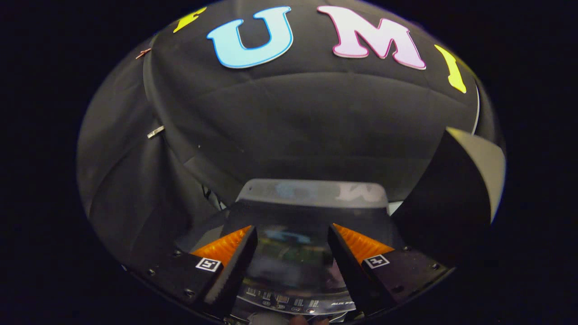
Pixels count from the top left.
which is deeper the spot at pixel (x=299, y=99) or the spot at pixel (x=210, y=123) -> The spot at pixel (x=210, y=123), I'd say.
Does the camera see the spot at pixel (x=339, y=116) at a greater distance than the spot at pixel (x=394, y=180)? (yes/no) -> no
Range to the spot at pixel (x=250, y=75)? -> 27 cm.
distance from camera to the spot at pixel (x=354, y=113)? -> Approximately 31 cm.
